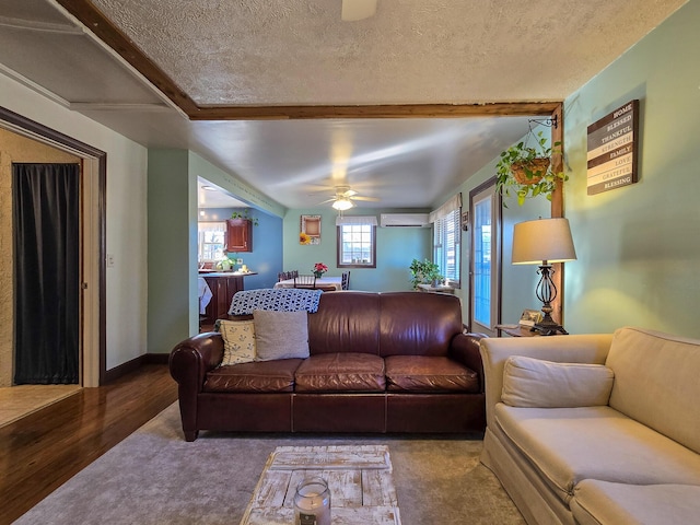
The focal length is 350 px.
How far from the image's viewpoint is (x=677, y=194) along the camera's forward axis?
5.84 feet

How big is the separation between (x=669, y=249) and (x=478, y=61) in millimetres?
1525

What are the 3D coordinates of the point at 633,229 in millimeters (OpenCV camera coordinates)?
(1655, -195, 2061)

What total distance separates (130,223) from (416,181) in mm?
3793

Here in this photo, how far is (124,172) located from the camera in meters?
3.62

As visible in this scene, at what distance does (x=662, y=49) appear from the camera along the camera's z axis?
188 cm

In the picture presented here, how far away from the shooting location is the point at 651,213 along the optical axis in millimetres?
1935

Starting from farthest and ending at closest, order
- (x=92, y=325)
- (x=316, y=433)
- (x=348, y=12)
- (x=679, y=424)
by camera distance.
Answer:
(x=92, y=325)
(x=316, y=433)
(x=348, y=12)
(x=679, y=424)

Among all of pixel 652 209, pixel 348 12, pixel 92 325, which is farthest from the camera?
pixel 92 325

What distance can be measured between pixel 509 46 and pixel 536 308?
7.20 feet

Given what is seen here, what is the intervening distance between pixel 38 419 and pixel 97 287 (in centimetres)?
115

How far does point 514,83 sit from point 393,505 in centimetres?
269

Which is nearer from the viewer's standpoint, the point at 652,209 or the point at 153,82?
the point at 652,209

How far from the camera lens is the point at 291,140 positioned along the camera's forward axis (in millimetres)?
3594

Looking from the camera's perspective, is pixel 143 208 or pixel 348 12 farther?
pixel 143 208

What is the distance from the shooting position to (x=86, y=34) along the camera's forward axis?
1.90 metres

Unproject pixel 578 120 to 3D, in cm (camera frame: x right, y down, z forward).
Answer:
(168, -105, 261)

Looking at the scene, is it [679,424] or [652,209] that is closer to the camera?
[679,424]

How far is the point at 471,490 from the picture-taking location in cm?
177

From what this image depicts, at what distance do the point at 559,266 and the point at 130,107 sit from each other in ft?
12.0

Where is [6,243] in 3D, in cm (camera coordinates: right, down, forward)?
(-316, -18, 325)

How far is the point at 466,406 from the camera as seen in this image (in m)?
2.22

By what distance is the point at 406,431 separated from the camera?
2238 millimetres
